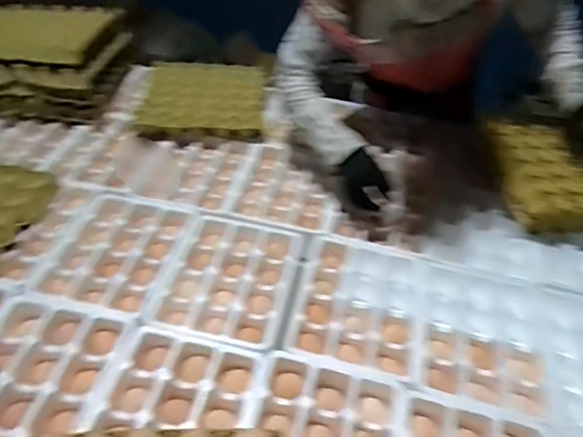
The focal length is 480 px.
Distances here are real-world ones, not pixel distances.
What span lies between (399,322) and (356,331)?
7.0 cm

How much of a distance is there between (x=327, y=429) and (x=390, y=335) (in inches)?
6.87

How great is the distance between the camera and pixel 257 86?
113.9 cm

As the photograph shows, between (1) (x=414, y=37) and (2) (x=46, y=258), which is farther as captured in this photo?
(1) (x=414, y=37)

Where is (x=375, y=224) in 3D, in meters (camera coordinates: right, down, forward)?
(0.161, 0.012, 0.920)

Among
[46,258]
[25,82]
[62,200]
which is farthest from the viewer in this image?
[25,82]

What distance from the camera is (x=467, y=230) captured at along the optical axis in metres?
0.90

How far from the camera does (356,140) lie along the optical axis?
0.87m

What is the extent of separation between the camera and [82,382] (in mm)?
636

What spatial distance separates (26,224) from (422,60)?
32.03 inches

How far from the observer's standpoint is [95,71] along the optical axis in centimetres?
100.0

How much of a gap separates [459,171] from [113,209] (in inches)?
28.99

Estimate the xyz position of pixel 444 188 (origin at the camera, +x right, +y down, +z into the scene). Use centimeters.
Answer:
(34.2, -6.8, 107.5)

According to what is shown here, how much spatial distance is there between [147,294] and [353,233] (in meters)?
0.37

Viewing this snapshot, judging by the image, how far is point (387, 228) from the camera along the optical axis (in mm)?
890

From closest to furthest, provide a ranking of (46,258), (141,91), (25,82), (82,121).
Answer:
(46,258) < (25,82) < (82,121) < (141,91)

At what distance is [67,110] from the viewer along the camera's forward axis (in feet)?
3.36

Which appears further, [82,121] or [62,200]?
[82,121]

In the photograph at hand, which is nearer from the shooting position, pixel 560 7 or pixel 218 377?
pixel 218 377

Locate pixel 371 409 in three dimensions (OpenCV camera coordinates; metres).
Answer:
(0.109, 0.260, 0.651)

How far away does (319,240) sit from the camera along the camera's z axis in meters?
0.82

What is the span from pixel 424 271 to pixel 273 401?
35.1 centimetres

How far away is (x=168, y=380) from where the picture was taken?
2.024 ft
